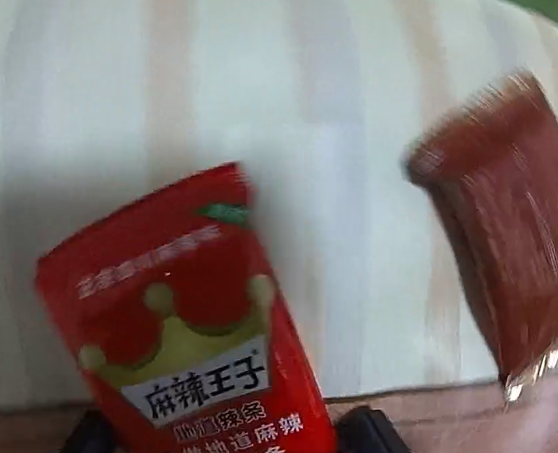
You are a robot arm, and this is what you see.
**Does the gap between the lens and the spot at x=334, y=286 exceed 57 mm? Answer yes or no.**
yes

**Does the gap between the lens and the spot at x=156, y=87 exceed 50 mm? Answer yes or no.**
yes

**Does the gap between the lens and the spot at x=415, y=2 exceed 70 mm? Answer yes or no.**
yes

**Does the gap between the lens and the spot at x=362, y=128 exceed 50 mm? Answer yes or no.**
yes

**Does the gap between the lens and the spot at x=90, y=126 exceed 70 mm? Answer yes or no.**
yes

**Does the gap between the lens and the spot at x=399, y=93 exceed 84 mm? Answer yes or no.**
yes

